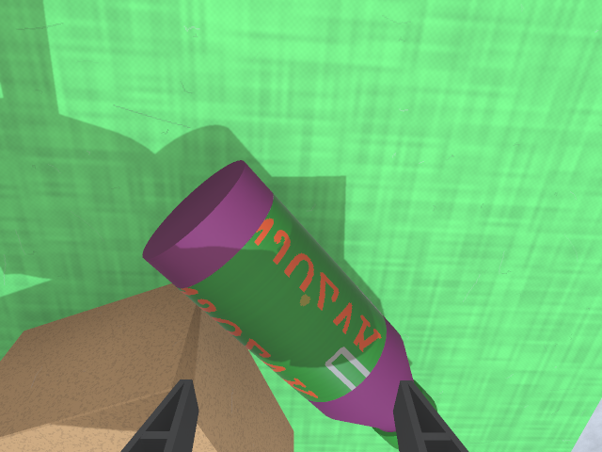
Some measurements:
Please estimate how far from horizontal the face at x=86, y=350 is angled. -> 90 degrees
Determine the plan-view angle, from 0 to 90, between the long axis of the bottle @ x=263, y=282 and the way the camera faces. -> 35 degrees
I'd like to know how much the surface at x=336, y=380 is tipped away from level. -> 5 degrees
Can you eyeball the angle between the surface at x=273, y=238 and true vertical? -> 37 degrees
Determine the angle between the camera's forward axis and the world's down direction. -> 28 degrees
